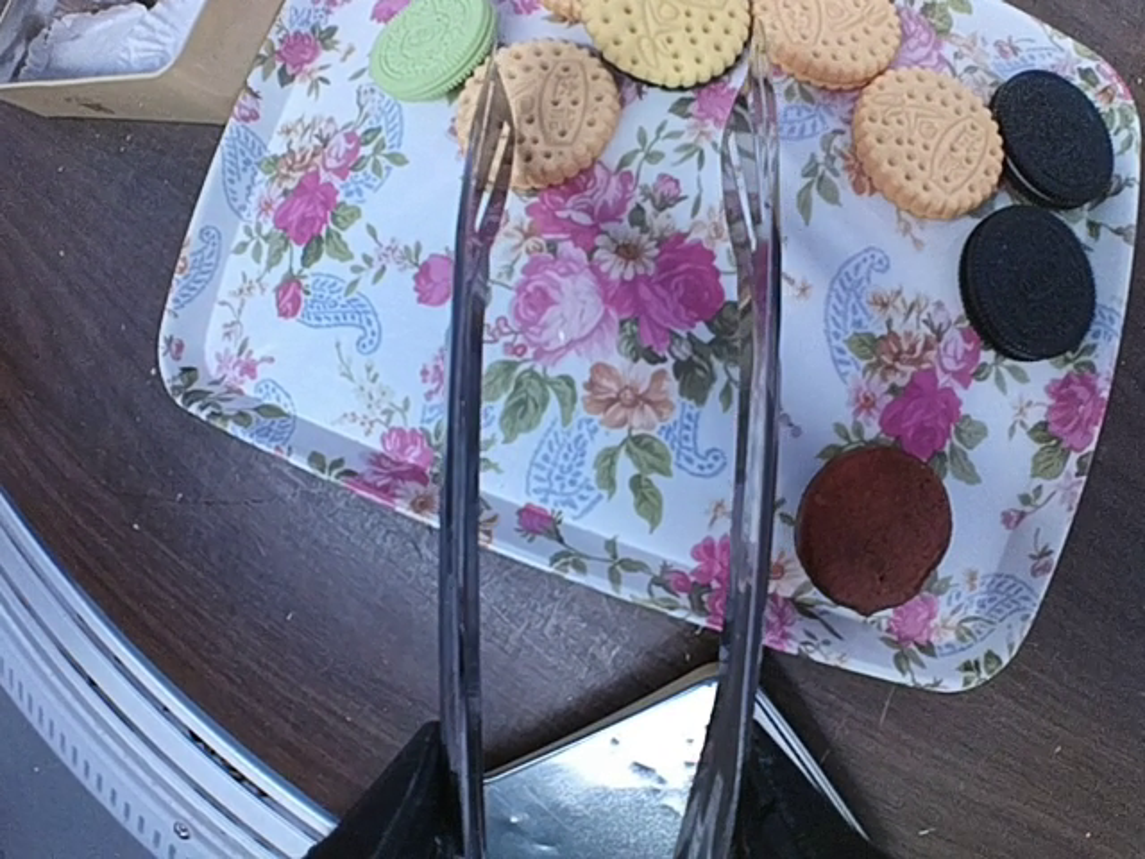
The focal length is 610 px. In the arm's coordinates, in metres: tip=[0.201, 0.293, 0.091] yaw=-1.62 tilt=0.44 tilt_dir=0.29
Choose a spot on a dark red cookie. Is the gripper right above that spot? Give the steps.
Dark red cookie: at (877, 523)
Going straight down, the gripper lands at: (634, 609)
Gap right in the image ≈ 0.066 m
Gap up in the image ≈ 0.028 m
Image right, in the arm's axes = (cos(yaw), sin(yaw)) = (cos(-1.62), sin(-1.62)) = (-0.049, -0.999)
Image up, in the arm's axes = (-sin(yaw), cos(yaw)) = (0.999, -0.049)
Move = gap right · image right + gap up · image up = 0.066 · (-0.049, -0.999) + 0.028 · (0.999, -0.049) = (0.025, -0.067) m
New position = tip + move = (0.201, 0.293) + (0.025, -0.067) = (0.226, 0.226) m
Length of the move = √(0.025² + (-0.067)²) = 0.072 m
Lined up (within 0.02 m)? 0.072 ≥ 0.02, so no
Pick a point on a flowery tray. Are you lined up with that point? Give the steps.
Flowery tray: at (308, 308)
Going straight down, the gripper lands at: (634, 609)
Gap right in the image ≈ -0.102 m
Gap up in the image ≈ 0.094 m
Image right, in the arm's axes = (cos(yaw), sin(yaw)) = (cos(-1.62), sin(-1.62)) = (-0.049, -0.999)
Image up, in the arm's axes = (-sin(yaw), cos(yaw)) = (0.999, -0.049)
Move = gap right · image right + gap up · image up = -0.102 · (-0.049, -0.999) + 0.094 · (0.999, -0.049) = (0.099, 0.097) m
New position = tip + move = (0.201, 0.293) + (0.099, 0.097) = (0.300, 0.390) m
Length of the move = √(0.099² + 0.097²) = 0.139 m
Lined up (within 0.02 m)? 0.139 ≥ 0.02, so no
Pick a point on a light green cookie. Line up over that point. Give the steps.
Light green cookie: at (439, 40)
Going straight down, the gripper lands at: (634, 609)
Gap right in the image ≈ -0.054 m
Gap up in the image ≈ 0.176 m
Image right, in the arm's axes = (cos(yaw), sin(yaw)) = (cos(-1.62), sin(-1.62)) = (-0.049, -0.999)
Image up, in the arm's axes = (-sin(yaw), cos(yaw)) = (0.999, -0.049)
Move = gap right · image right + gap up · image up = -0.054 · (-0.049, -0.999) + 0.176 · (0.999, -0.049) = (0.178, 0.045) m
New position = tip + move = (0.201, 0.293) + (0.178, 0.045) = (0.379, 0.338) m
Length of the move = √(0.178² + 0.045²) = 0.184 m
Already lined up (within 0.02 m)? 0.184 ≥ 0.02, so no
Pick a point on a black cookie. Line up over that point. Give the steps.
Black cookie: at (1056, 135)
Going straight down, the gripper lands at: (634, 609)
Gap right in the image ≈ 0.138 m
Gap up in the image ≈ 0.140 m
Image right, in the arm's axes = (cos(yaw), sin(yaw)) = (cos(-1.62), sin(-1.62)) = (-0.049, -0.999)
Image up, in the arm's axes = (-sin(yaw), cos(yaw)) = (0.999, -0.049)
Move = gap right · image right + gap up · image up = 0.138 · (-0.049, -0.999) + 0.140 · (0.999, -0.049) = (0.133, -0.145) m
New position = tip + move = (0.201, 0.293) + (0.133, -0.145) = (0.334, 0.148) m
Length of the move = √(0.133² + (-0.145)²) = 0.197 m
Already lined up (within 0.02 m)? 0.197 ≥ 0.02, so no
